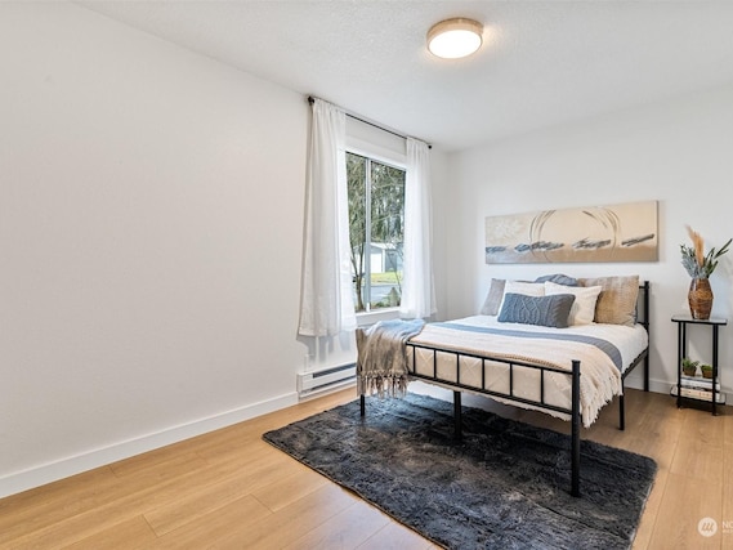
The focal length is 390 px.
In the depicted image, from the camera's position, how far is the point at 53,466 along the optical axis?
207cm

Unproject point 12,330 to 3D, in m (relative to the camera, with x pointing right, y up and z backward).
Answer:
(-1.73, -0.27, -1.96)

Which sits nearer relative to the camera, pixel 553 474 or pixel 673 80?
pixel 553 474

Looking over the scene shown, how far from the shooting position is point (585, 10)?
80.9 inches

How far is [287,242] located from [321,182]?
575 mm

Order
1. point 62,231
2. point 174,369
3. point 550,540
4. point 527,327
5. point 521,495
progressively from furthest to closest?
point 527,327
point 174,369
point 62,231
point 521,495
point 550,540

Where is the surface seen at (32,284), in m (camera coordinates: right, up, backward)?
(-1.68, -0.05, -2.02)

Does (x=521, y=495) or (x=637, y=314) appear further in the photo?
(x=637, y=314)

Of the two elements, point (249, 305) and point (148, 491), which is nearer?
point (148, 491)

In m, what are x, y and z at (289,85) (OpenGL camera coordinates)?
(-0.59, 1.46, -3.00)

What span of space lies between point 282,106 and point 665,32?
2555mm

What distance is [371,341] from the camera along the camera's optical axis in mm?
2680

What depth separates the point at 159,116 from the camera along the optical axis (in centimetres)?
243

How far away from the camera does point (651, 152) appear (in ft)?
10.6

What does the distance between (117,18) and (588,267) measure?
158 inches

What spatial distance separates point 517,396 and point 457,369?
0.37 metres

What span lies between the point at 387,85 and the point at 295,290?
174 cm

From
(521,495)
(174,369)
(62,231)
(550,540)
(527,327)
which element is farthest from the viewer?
(527,327)

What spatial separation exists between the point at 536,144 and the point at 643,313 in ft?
6.30

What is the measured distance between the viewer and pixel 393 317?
13.5 feet

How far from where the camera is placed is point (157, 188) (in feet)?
7.96

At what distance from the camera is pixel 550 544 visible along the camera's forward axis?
1464mm

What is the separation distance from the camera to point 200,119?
2608 millimetres
